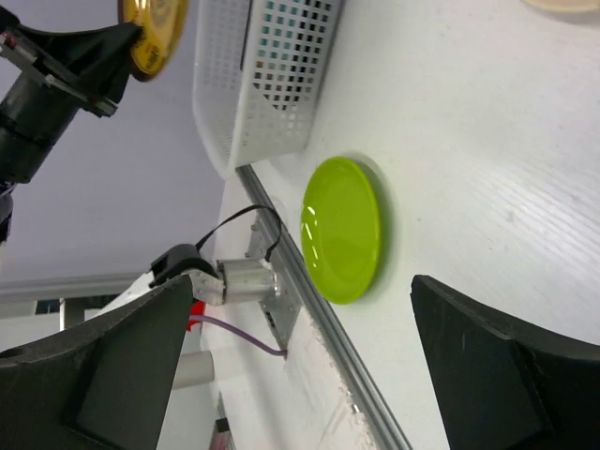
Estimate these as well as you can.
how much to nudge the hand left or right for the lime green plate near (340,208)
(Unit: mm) right 41
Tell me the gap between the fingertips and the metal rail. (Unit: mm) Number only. 262
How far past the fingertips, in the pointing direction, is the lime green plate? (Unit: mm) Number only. 189
